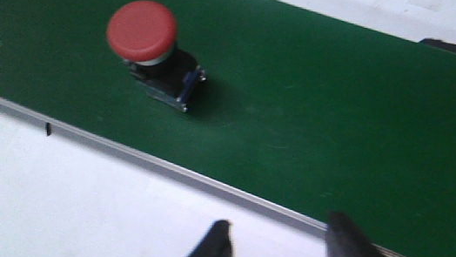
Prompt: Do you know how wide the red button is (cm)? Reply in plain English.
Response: I'd put it at 3.5 cm.

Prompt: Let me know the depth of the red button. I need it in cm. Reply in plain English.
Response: Roughly 22.7 cm.

